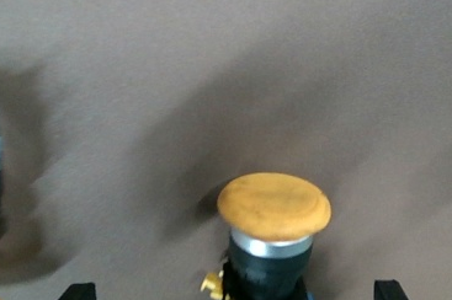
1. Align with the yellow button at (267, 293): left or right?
Right, as far as I can tell.
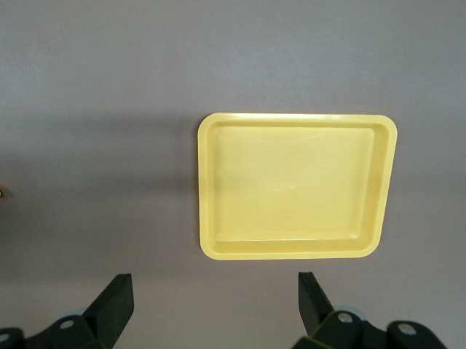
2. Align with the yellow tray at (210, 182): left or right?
Left, as far as I can tell.
